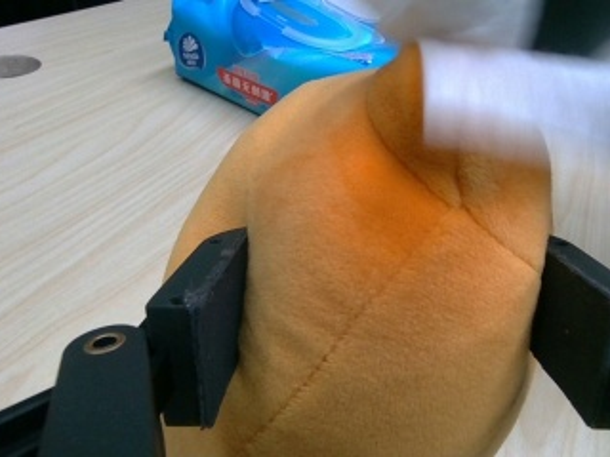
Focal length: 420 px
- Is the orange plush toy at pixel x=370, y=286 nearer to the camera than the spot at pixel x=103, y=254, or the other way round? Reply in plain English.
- The orange plush toy at pixel x=370, y=286 is closest.
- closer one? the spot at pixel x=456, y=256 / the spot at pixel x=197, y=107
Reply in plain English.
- That's the spot at pixel x=456, y=256.
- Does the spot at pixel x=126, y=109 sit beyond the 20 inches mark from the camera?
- No
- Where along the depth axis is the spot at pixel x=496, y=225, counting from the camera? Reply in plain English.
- Depth: 2.7 inches.
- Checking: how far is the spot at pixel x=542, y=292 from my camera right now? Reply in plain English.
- Approximately 3.2 inches.
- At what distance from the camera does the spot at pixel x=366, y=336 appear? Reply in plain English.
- That's 2.7 inches.
